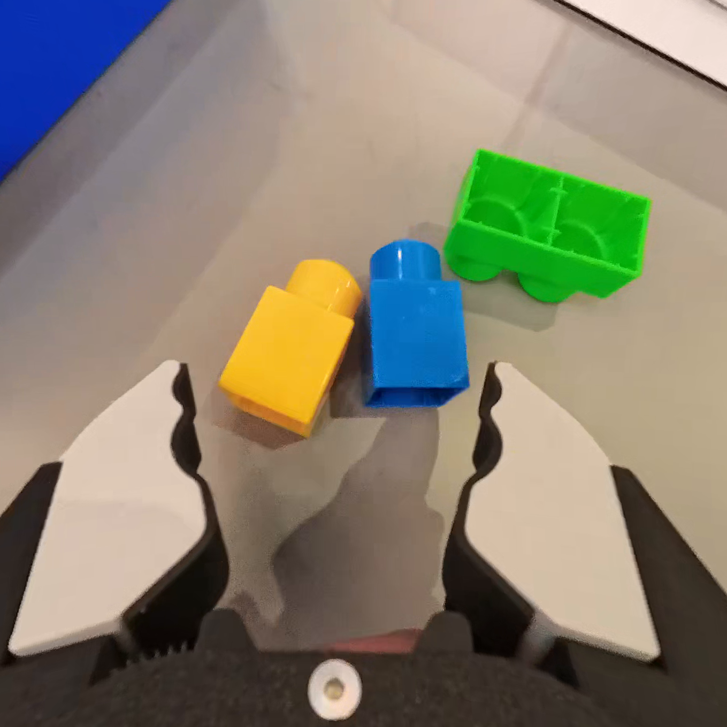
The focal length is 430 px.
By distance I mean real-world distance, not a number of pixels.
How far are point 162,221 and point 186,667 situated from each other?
0.17m

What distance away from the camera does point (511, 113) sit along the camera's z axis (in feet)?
0.72

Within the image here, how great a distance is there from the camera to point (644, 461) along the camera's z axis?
0.569 ft

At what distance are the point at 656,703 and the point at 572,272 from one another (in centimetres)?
13.5

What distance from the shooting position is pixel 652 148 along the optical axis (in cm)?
22.1

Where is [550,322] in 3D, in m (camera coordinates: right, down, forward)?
(0.078, -0.016, 0.187)

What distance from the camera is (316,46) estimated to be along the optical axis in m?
0.22

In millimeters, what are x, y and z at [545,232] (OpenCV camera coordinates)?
(61, -44, 154)

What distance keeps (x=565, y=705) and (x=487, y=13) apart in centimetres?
28.9

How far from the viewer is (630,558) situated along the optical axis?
0.07 metres

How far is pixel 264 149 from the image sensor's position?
7.73 inches

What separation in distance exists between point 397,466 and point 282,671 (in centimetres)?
11.6

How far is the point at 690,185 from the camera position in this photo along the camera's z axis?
217mm

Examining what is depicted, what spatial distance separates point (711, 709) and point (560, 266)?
0.13 m

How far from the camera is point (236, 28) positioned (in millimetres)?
215

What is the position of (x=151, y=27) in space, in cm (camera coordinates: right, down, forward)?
(-10.1, -15.7, 20.9)

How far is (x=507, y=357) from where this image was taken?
0.592 ft
